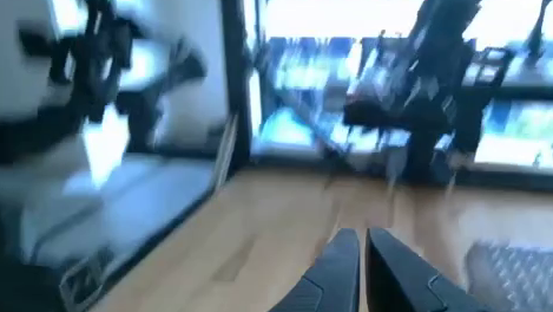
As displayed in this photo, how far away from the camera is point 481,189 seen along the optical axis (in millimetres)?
657

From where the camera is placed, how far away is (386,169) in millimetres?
705

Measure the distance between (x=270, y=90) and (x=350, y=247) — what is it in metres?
0.690

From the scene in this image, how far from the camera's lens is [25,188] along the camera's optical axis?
2.302 feet

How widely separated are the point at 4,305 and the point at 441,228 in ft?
1.787

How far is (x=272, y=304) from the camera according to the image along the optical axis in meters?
0.415

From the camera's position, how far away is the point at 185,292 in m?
0.440

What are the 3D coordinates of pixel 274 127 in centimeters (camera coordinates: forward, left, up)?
(81.3, 0.2, 6.0)

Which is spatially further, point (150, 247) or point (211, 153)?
point (211, 153)

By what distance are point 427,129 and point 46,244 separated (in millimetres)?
603

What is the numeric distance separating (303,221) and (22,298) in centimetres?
34.8

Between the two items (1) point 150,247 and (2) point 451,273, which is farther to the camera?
(1) point 150,247

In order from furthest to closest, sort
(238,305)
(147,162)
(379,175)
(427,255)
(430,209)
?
(147,162) → (379,175) → (430,209) → (427,255) → (238,305)

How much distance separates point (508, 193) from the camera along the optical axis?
638 mm

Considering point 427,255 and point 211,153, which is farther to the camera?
point 211,153

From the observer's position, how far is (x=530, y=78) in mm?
931

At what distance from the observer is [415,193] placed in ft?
2.146

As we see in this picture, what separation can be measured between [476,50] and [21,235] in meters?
0.677

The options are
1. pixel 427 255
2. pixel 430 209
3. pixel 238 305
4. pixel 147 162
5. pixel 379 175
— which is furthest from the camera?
pixel 147 162

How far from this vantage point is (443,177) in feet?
2.168

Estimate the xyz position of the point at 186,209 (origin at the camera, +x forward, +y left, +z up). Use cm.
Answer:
(62.5, 14.0, -8.6)

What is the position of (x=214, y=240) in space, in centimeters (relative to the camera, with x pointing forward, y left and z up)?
(53.9, 8.5, -11.7)

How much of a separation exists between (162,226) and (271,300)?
0.233 m
